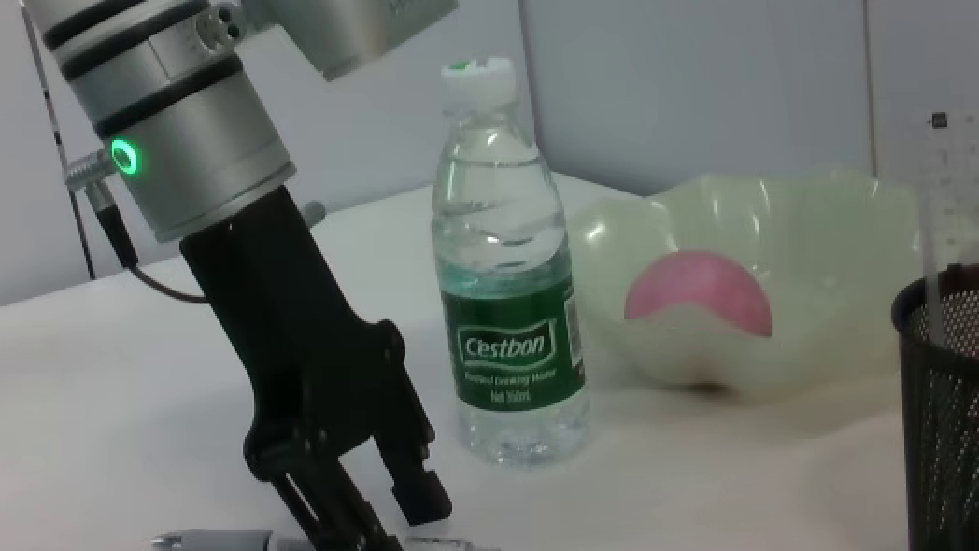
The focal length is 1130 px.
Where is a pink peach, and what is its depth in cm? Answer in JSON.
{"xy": [699, 294], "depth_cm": 52.3}
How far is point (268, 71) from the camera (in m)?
0.92
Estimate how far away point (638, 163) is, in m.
0.88
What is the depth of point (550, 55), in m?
0.96
